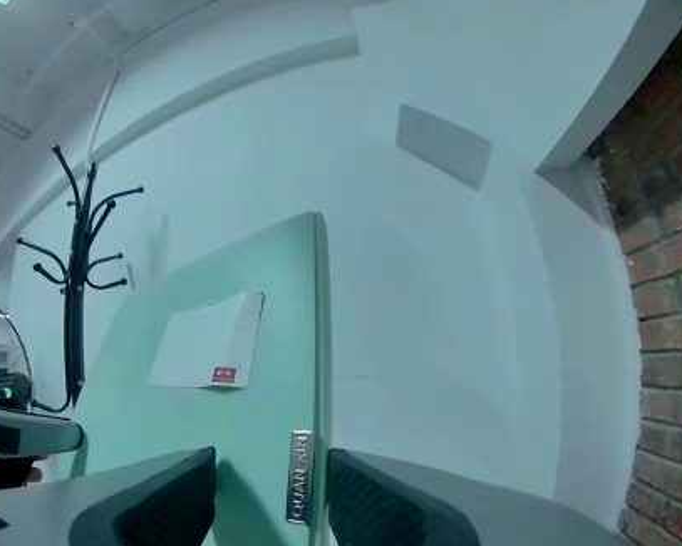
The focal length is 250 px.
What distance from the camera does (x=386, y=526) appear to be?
52 mm

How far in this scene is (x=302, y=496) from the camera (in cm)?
7.0

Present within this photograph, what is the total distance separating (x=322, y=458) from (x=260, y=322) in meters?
0.07

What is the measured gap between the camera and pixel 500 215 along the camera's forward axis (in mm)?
588

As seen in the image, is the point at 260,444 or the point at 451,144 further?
the point at 451,144

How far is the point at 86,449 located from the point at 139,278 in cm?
75.0

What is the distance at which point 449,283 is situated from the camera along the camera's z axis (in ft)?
1.87

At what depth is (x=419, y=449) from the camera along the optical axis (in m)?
0.47

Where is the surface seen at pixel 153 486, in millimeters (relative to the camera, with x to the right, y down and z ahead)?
(-48, 57, 40)

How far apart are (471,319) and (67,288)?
962mm

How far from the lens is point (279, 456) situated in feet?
0.26

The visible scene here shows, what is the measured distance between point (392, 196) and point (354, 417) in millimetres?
521

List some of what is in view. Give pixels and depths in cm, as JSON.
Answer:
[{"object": "small metal tag", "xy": [294, 476], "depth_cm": 7.5}]

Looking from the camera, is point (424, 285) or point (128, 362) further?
point (424, 285)

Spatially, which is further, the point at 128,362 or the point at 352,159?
the point at 352,159

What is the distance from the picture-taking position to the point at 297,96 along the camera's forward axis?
2.570 ft

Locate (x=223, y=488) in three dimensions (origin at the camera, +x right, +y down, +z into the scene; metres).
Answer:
(-0.044, 0.087, 0.071)

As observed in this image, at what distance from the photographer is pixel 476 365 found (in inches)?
20.16
